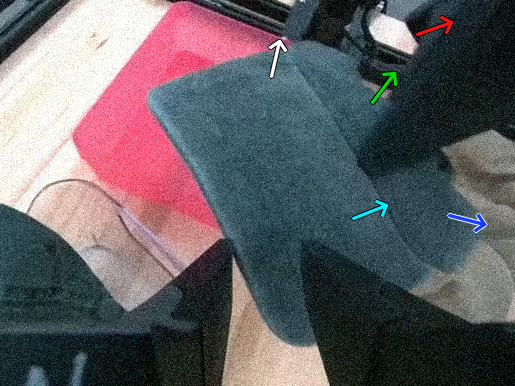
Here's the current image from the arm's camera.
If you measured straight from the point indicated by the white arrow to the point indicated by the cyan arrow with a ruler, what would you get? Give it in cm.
roughly 35.4 cm
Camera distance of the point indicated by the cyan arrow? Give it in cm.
roughly 15.1 cm
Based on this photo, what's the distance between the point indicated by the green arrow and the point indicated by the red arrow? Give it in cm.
roughly 43.8 cm
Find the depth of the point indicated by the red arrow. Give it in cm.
roughly 13.7 cm
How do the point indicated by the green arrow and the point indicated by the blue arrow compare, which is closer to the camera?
the point indicated by the blue arrow
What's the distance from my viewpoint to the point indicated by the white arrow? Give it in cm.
roughly 44.3 cm
